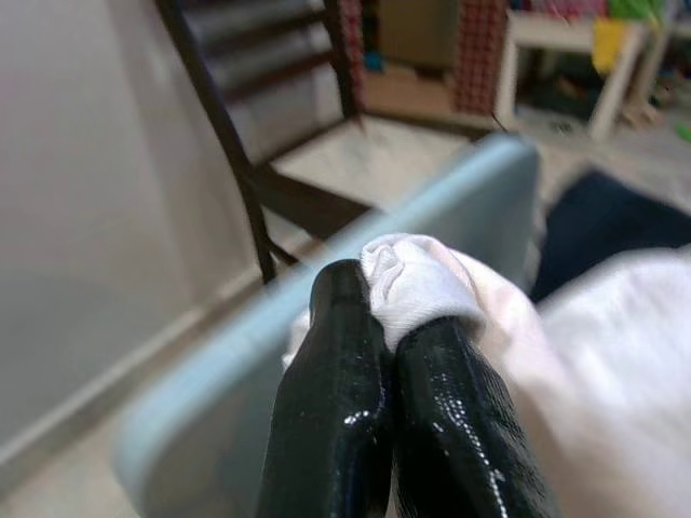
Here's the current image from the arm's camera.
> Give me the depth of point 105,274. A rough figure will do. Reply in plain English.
The camera sees point 105,274 at a depth of 0.86 metres.
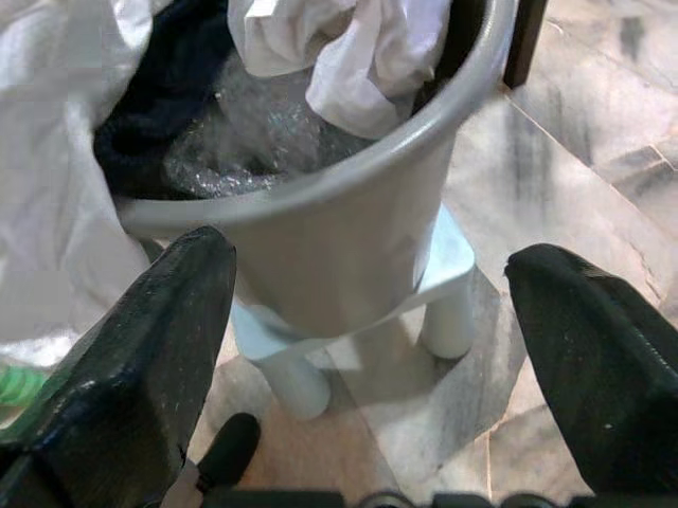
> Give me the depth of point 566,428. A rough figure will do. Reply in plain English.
The camera sees point 566,428 at a depth of 0.08 metres.
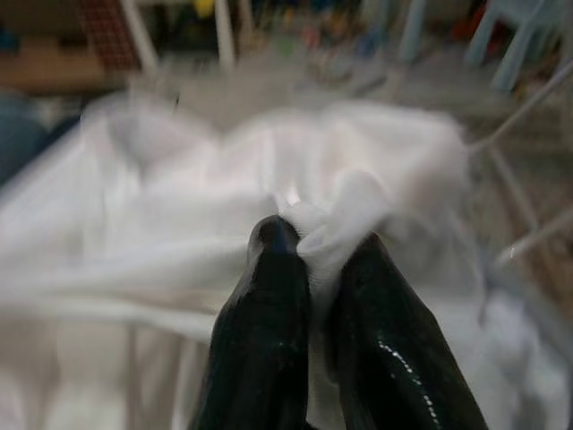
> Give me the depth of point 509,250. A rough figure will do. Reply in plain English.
The camera sees point 509,250 at a depth of 0.82 metres.
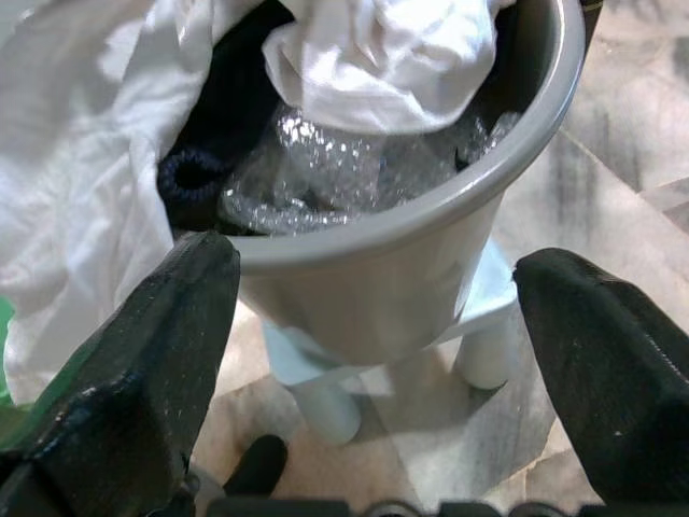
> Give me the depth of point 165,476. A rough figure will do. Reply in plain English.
The camera sees point 165,476 at a depth of 0.07 metres.
